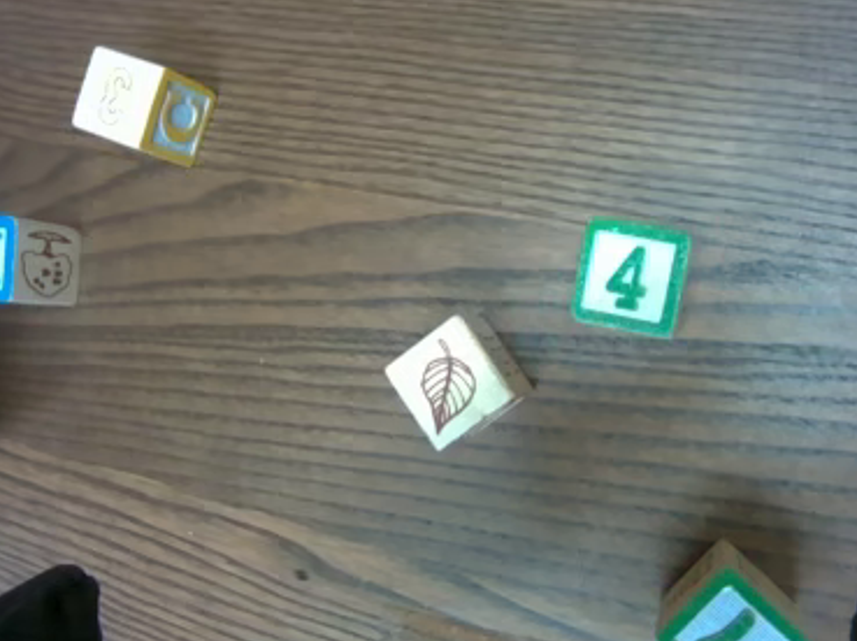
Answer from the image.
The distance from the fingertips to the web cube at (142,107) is 0.228 m.
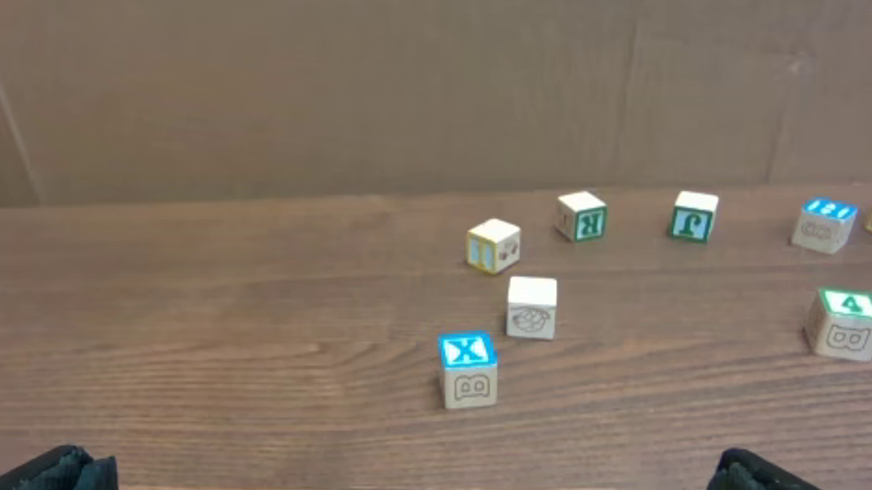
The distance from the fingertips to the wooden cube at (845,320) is 0.372 m.
